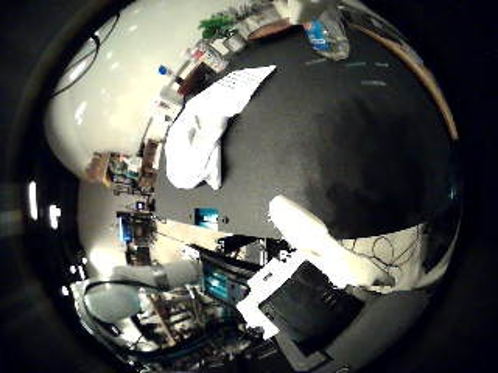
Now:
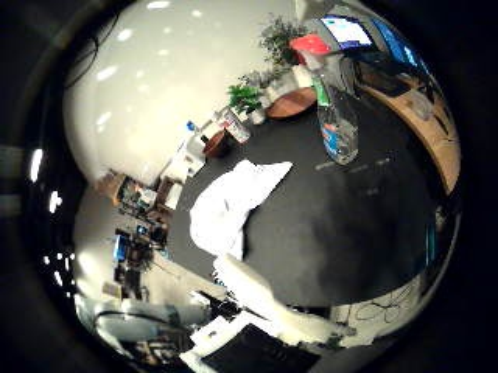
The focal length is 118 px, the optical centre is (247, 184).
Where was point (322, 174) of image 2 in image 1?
[314, 70]
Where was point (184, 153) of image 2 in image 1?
[158, 99]
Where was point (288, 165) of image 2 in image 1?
[271, 67]
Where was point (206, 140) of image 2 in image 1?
[181, 81]
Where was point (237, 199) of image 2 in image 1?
[210, 113]
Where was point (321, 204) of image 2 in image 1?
[317, 93]
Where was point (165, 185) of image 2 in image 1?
[149, 148]
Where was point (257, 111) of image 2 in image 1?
[235, 37]
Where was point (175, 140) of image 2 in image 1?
[150, 93]
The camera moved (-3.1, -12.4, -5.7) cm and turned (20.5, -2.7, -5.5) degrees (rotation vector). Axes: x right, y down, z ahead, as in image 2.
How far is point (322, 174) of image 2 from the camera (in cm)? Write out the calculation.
Match in image 1: (314, 70)
Lens distortion: too large to triangulate
Depth by eye: about 26.3 cm
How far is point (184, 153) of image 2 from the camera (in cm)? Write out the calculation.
Match in image 1: (158, 99)
Lens distortion: too large to triangulate
Depth by eye: about 66.7 cm
